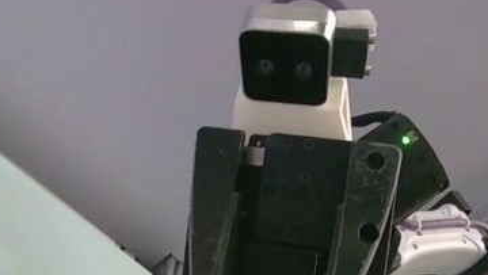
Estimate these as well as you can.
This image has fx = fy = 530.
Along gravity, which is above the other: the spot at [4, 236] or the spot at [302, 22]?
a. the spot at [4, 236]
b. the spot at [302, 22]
b.
